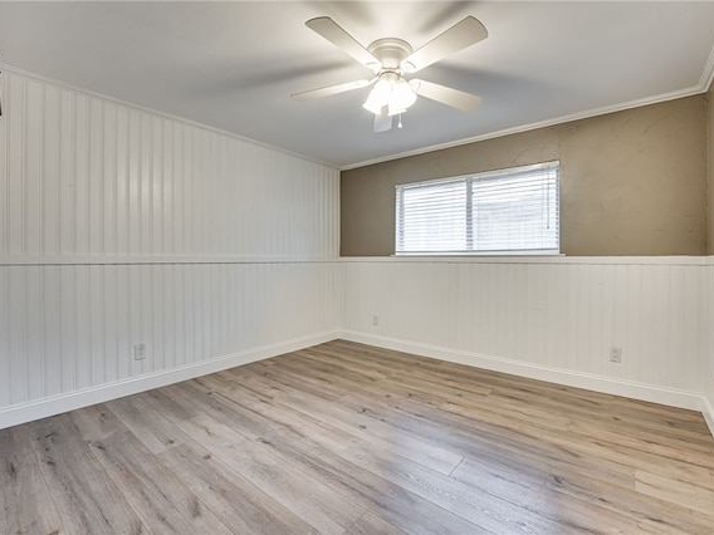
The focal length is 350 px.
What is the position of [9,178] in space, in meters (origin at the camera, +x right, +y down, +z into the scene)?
(-2.29, -0.59, 2.40)

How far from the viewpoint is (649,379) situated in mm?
2666

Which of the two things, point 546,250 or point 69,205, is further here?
point 546,250

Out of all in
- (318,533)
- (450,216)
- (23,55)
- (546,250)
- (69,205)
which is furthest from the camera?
(450,216)

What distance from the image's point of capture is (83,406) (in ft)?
8.75

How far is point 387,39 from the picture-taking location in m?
1.93

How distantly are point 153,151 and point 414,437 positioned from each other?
3.06 meters

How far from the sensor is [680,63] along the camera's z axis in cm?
214

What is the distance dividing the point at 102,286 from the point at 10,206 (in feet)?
2.46

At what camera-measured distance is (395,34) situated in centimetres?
194

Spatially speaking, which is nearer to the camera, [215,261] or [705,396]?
[705,396]

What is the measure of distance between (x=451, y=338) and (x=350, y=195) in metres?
2.29

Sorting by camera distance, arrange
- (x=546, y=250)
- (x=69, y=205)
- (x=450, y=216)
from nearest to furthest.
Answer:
(x=69, y=205) < (x=546, y=250) < (x=450, y=216)

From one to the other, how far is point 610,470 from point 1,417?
3663 millimetres

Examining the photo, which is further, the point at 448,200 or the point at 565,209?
the point at 448,200

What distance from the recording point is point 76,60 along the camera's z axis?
7.42 feet

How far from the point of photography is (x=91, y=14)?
1.83 meters

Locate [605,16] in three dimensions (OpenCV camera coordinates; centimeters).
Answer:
(126, -127, 175)

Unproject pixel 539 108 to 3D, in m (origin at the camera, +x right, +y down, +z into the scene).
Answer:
(1.49, -1.30, 2.83)

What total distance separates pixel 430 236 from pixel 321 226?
1.45 meters

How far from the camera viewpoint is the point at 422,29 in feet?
6.20

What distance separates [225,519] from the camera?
1538 mm

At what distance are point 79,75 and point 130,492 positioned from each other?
260 cm
